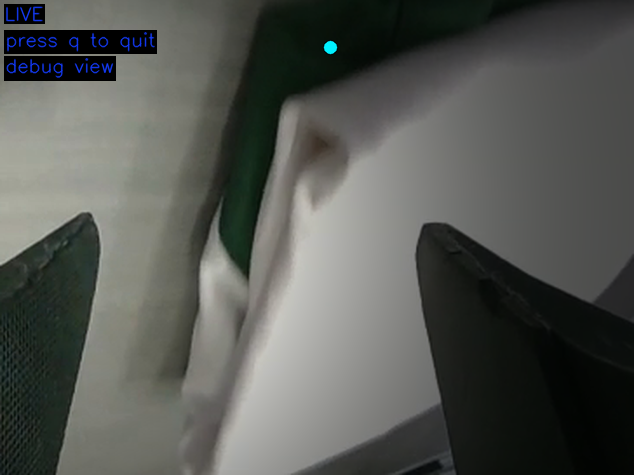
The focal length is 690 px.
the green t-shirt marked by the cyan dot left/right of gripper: right
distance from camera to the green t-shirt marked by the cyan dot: 19 cm
